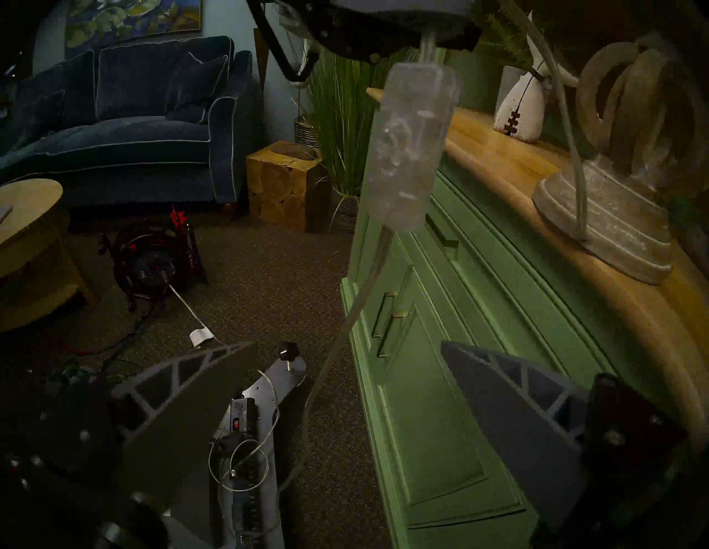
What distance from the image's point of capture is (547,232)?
204 mm

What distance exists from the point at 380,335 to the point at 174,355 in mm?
705

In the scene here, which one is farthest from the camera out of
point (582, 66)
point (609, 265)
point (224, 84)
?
point (224, 84)

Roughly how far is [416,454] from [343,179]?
1230 millimetres

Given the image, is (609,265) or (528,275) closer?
(609,265)

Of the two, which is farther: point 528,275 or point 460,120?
point 460,120

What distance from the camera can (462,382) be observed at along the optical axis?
3.64 inches

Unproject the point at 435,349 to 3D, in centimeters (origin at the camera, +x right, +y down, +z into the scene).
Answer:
(14.2, 12.9, 44.0)

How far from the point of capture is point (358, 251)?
3.129ft

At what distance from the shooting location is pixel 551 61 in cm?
12.1

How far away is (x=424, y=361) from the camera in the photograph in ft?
1.582

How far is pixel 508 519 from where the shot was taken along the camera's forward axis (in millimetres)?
244

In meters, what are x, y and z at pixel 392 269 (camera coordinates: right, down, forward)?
(0.098, -0.006, 0.628)

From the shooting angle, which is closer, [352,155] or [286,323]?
[286,323]

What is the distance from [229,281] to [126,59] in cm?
160.4

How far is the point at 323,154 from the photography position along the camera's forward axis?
4.409ft

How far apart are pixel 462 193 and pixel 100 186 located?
167.0cm

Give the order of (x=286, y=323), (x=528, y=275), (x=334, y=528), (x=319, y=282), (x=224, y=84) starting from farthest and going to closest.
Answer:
(x=224, y=84) > (x=319, y=282) > (x=286, y=323) > (x=334, y=528) > (x=528, y=275)

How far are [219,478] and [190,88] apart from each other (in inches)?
67.44

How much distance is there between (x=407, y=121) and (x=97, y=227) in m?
1.862

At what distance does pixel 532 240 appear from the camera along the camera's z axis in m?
0.247

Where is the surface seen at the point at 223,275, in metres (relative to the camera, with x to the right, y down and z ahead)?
(-0.561, 0.016, 1.166)

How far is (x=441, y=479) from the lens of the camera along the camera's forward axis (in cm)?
40.9
